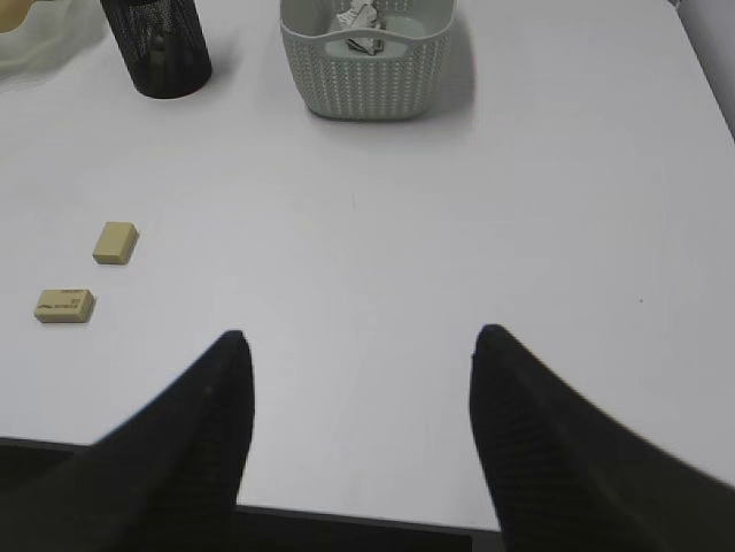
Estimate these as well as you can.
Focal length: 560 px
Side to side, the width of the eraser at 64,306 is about 2 centimeters.
